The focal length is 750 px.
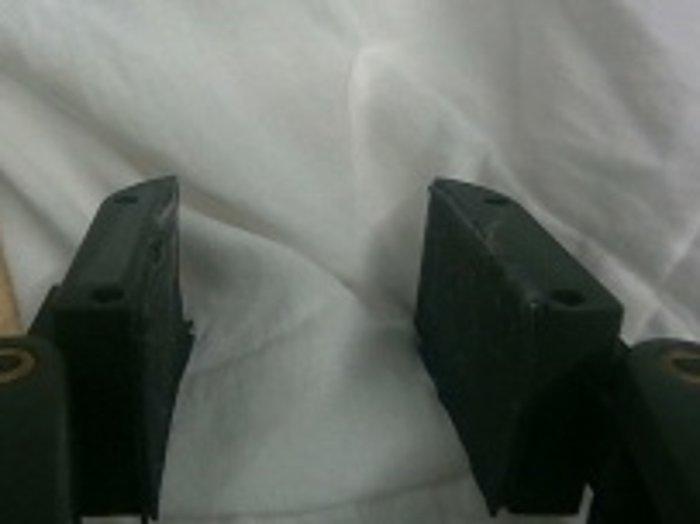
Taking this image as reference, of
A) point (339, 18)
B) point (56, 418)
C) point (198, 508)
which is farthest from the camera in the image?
point (339, 18)

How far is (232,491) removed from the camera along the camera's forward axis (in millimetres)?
92

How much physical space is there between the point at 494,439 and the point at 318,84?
0.070 m

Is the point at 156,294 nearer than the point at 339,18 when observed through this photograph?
Yes

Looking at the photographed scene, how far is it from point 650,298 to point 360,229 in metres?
0.049

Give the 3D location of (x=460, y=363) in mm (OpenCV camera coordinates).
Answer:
(12, 12, 92)

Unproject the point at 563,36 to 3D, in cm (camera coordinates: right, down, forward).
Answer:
(4.0, -4.4, 14.9)

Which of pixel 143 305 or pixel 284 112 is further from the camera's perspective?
pixel 284 112

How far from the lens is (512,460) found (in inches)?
3.12

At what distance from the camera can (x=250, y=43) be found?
12.8cm

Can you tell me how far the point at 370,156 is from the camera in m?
0.123

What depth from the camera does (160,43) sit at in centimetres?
12.3

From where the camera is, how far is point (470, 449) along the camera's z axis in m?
0.088

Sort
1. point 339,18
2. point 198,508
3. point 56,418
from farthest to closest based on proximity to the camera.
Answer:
1. point 339,18
2. point 198,508
3. point 56,418

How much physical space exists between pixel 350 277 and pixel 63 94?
0.180ft

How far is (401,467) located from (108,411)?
0.040 metres

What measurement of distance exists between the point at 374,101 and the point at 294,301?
0.045 m

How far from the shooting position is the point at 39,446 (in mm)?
57

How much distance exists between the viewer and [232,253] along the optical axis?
0.106 m

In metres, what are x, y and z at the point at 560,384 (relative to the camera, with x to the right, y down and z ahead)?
(0.019, 0.011, 0.075)

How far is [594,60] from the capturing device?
14.7 cm

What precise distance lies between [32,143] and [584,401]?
0.281ft

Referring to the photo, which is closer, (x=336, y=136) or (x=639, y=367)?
(x=639, y=367)
